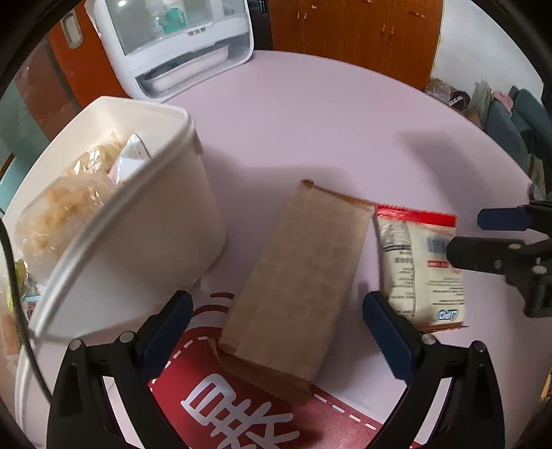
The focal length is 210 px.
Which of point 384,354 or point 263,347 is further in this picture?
point 263,347

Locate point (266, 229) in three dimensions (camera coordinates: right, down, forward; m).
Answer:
(-0.005, -0.003, 0.142)

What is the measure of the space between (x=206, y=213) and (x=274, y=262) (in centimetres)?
4.4

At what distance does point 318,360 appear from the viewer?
9.2cm

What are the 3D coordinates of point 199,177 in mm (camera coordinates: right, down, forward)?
(-31, -23, 81)

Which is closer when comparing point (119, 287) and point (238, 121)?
point (119, 287)

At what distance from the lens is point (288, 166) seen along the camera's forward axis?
0.547ft

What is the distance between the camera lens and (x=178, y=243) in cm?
9.0

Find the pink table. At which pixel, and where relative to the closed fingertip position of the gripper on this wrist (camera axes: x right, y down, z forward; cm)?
[310,121], offset (3.8, -15.2, 6.6)

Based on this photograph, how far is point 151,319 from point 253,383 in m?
0.060

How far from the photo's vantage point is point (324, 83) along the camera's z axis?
246mm

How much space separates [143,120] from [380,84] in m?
0.339

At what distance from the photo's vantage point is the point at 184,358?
0.345ft

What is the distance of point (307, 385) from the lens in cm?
8.7

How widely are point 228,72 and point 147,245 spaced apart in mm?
390

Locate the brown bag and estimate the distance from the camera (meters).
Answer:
(296, 280), 0.110 meters

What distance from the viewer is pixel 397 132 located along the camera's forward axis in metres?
0.183

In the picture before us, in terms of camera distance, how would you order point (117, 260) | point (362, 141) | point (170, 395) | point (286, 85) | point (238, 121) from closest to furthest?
point (117, 260), point (170, 395), point (362, 141), point (238, 121), point (286, 85)

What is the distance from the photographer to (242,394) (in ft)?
0.308
